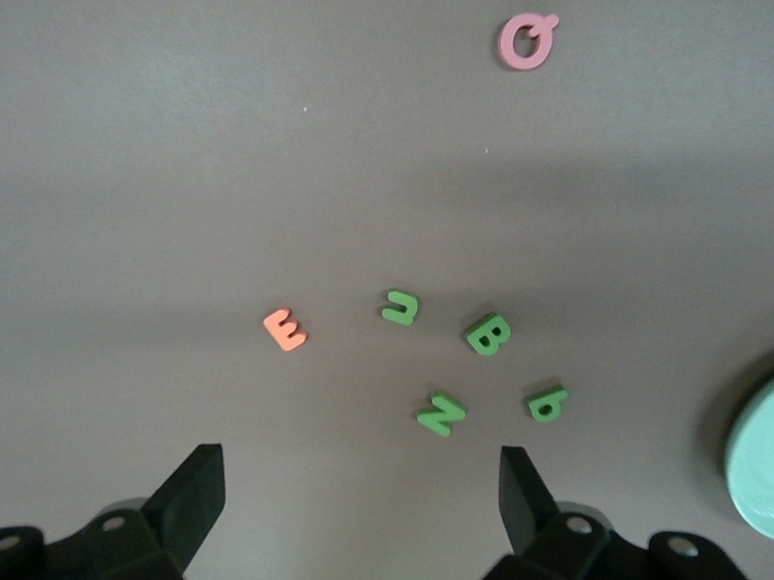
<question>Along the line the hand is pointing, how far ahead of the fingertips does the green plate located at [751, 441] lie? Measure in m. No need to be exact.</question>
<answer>The forward offset of the green plate located at [751, 441] from the gripper's fingertips along the gripper's axis is 0.23 metres.</answer>
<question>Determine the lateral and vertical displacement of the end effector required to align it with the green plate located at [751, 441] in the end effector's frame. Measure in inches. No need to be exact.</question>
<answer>To center the green plate located at [751, 441] on the tool axis, the gripper moves 13 inches right and 3 inches down.</answer>
